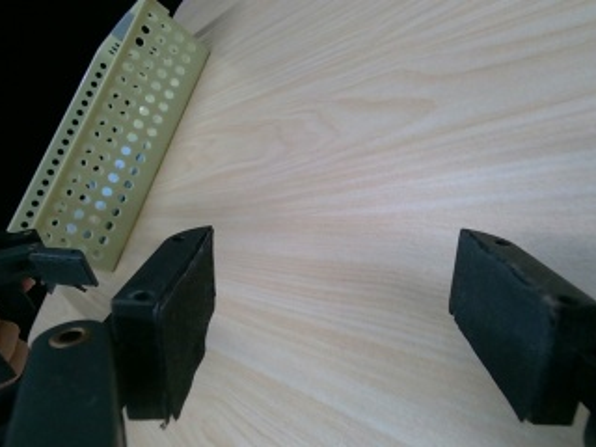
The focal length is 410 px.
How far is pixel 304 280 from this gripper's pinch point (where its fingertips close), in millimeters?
84

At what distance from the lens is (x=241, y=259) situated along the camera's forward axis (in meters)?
0.242

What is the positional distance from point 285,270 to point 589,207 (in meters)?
0.130

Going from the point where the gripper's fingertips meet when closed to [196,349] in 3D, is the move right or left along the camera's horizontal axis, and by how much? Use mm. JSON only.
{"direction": "left", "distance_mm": 29}

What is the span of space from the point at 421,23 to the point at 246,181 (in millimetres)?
140

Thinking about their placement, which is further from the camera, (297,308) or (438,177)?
(297,308)

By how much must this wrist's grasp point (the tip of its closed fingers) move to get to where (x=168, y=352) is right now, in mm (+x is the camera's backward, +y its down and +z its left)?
(43, 14, 30)

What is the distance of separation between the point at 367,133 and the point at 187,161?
219mm

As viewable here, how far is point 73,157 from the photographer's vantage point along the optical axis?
0.366 meters

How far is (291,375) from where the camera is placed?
17.6 cm

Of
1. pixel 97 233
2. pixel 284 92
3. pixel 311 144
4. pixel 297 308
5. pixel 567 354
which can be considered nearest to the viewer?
pixel 567 354

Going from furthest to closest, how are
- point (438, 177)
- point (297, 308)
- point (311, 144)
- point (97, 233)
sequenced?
point (97, 233)
point (311, 144)
point (297, 308)
point (438, 177)

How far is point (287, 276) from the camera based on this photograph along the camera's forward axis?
20.4 cm

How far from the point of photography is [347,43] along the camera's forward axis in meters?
0.246

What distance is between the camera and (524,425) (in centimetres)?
9.3

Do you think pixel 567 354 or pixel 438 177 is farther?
pixel 438 177

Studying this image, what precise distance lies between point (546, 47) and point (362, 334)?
0.411 ft

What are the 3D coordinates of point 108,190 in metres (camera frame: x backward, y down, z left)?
(-0.390, -0.032, 0.184)

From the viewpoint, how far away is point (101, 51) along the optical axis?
54.2cm

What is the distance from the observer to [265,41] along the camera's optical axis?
34.4 cm

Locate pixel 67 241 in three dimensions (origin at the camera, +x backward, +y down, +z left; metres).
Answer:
(-0.369, 0.016, 0.213)

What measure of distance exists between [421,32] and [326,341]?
15.5 cm

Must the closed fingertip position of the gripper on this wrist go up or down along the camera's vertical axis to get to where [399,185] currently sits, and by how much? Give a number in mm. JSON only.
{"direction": "up", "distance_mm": 25}

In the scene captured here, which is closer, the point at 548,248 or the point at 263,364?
the point at 548,248

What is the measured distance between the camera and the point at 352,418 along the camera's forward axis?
14.7 centimetres

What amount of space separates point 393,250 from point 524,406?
93 millimetres

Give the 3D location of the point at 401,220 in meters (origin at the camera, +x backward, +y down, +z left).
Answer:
(-0.165, -0.001, -0.042)
